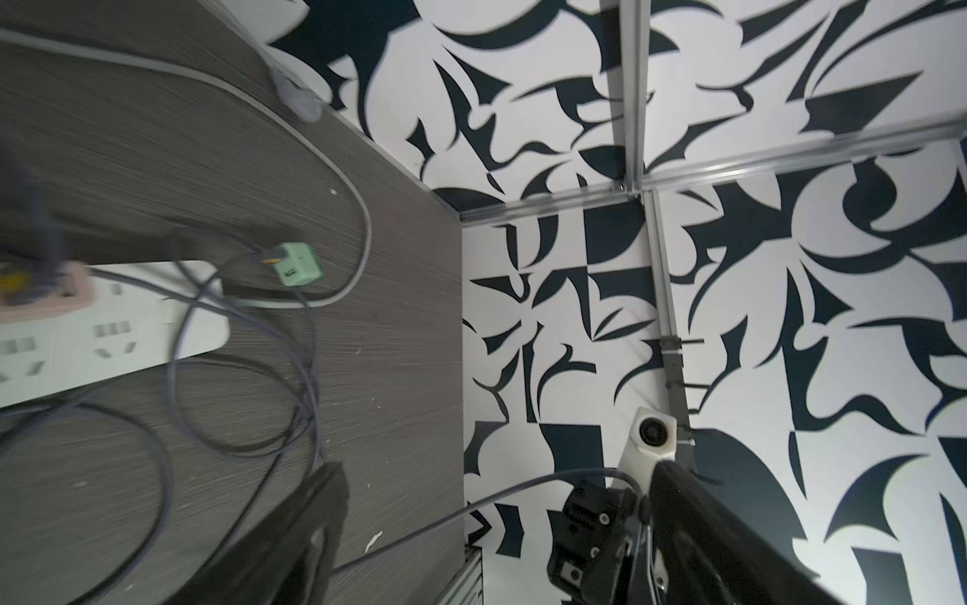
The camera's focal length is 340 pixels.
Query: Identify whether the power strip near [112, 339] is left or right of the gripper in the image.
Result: Left
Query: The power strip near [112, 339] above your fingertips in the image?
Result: Yes
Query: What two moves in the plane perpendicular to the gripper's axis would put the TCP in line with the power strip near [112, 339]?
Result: 26.1 centimeters to the left, then 4.4 centimeters down
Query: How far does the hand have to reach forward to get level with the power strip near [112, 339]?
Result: Around 13.1 centimeters
